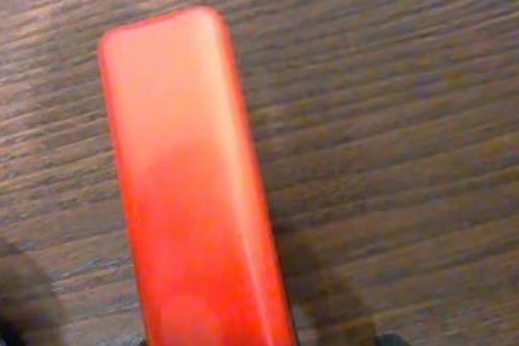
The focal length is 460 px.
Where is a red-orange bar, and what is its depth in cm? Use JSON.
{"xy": [223, 343], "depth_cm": 6.7}
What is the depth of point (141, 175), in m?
0.072
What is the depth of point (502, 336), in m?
0.102
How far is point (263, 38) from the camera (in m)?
0.108
